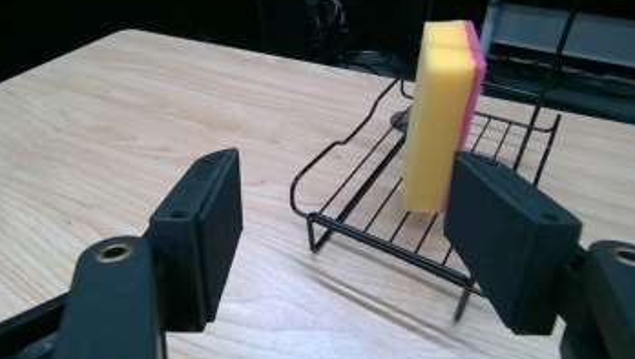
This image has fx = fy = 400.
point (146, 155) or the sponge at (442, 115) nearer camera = sponge at (442, 115)
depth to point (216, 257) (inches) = 3.1
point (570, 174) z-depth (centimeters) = 35.1
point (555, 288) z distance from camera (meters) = 0.074
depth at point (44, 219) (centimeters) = 33.6
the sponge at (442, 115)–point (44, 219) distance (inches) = 13.1
